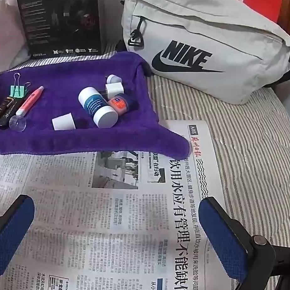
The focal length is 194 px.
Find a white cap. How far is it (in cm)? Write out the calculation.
Position in the image: (63, 122)
Edges: (53, 126), (73, 120)
Size in pixels = sqrt((73 - 53)^2 + (126 - 120)^2) = 21 px
Physical size: about 3.2 cm
Distance = focal length * physical size / size in pixels = 194 * 3.2 / 21 = 29.6 cm
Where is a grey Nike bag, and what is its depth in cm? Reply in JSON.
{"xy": [203, 44], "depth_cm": 29.6}
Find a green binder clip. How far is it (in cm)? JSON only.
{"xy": [17, 90], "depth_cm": 36.3}
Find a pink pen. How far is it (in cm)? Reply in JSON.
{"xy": [29, 104], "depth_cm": 33.9}
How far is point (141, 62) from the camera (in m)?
0.362
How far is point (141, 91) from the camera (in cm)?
32.4
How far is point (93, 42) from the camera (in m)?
0.449
